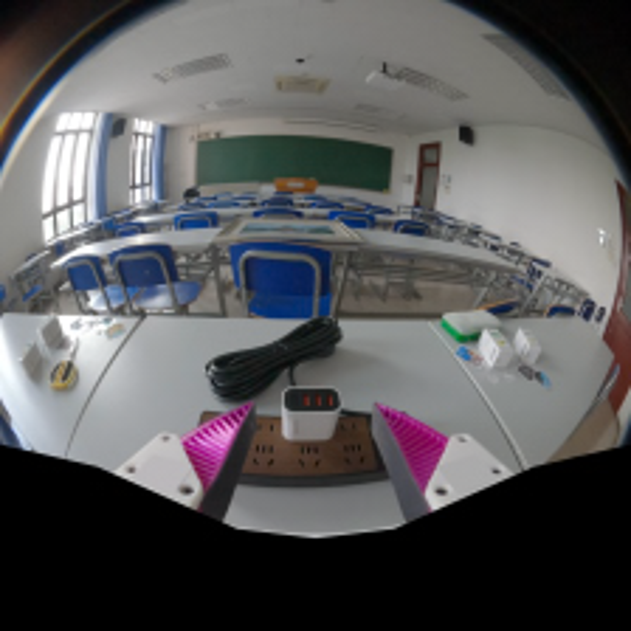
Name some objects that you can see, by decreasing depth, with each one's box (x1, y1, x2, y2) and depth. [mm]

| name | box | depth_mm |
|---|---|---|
| green chalkboard | [197, 135, 392, 192] | 5489 |
| brown door | [414, 144, 439, 208] | 5009 |
| orange wooden podium | [273, 177, 318, 192] | 4865 |
| blue curtain | [152, 124, 166, 200] | 4438 |
| black wall speaker | [459, 127, 473, 146] | 3215 |
| blue chair | [392, 220, 431, 237] | 1861 |
| blue chair | [330, 211, 375, 228] | 1799 |
| blue chair | [175, 211, 220, 231] | 1689 |
| blue chair | [115, 223, 146, 237] | 1457 |
| blue chair | [228, 242, 332, 318] | 902 |
| blue chair | [110, 245, 203, 313] | 872 |
| white box | [479, 330, 516, 369] | 363 |
| coiled black cable | [206, 318, 344, 400] | 281 |

